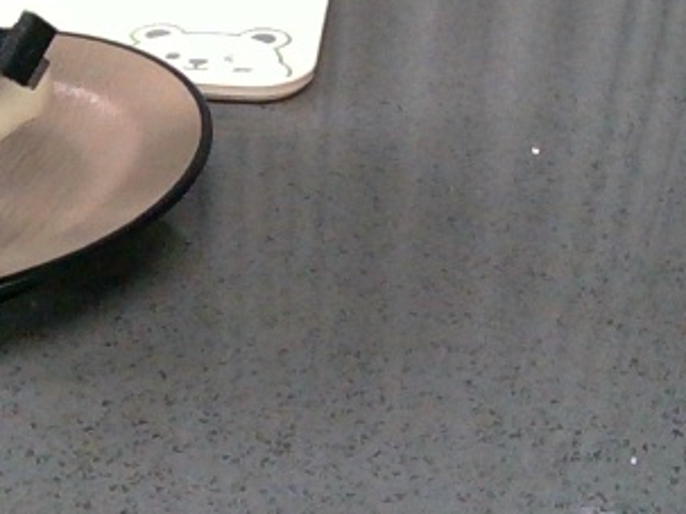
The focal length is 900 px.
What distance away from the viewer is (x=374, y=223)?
39.6 cm

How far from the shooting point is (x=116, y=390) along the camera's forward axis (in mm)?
302

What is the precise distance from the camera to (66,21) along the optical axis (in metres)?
0.57

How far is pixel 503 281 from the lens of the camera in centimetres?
36.5

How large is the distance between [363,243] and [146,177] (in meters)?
0.10

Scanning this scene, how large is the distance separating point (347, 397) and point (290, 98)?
233mm

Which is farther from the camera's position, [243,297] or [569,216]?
[569,216]

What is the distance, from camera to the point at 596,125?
1.579 feet

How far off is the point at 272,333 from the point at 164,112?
0.12m

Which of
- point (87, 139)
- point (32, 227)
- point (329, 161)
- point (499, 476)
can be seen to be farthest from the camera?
point (329, 161)

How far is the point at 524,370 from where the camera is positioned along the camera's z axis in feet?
1.06

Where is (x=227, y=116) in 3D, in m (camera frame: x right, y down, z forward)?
(-0.062, -0.075, 0.473)

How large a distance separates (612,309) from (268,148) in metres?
0.18

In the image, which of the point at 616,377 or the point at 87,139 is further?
the point at 87,139

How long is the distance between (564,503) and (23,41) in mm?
220

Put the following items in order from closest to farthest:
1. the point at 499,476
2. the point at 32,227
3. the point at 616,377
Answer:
the point at 499,476 → the point at 616,377 → the point at 32,227

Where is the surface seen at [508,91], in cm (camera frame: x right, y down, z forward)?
(9.3, -9.4, 51.3)

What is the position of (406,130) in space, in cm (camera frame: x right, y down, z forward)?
(3.2, -6.6, 46.8)

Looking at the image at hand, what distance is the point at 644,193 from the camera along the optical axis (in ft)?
1.40

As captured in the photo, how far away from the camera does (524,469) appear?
28.6cm

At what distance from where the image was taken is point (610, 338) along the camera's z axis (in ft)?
1.11

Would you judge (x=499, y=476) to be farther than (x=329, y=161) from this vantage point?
No

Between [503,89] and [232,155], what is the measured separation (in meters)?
0.17
